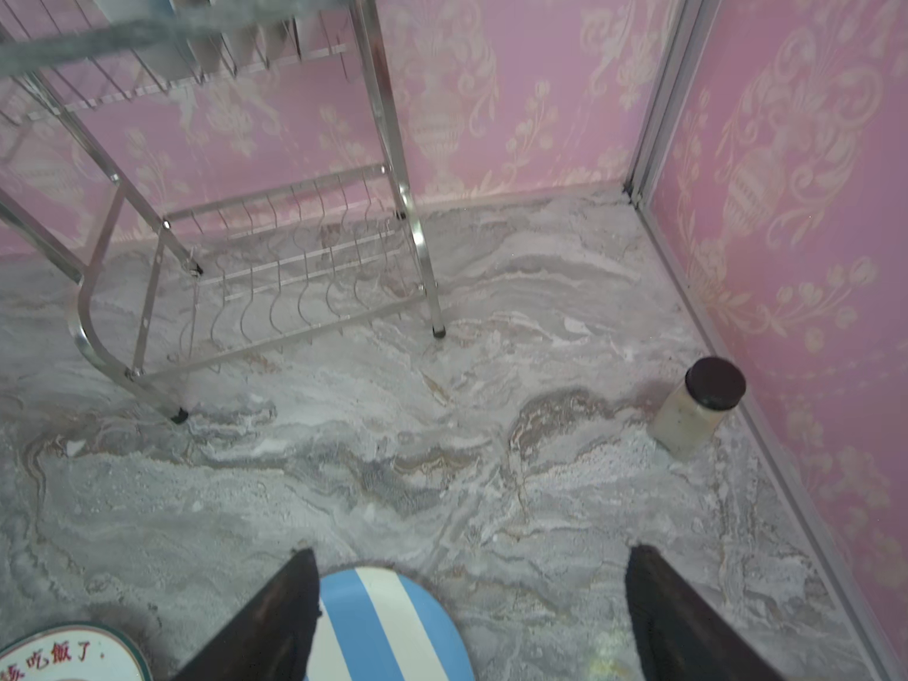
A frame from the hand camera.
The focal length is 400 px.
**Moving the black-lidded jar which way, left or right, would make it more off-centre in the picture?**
Right

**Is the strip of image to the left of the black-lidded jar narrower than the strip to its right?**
No

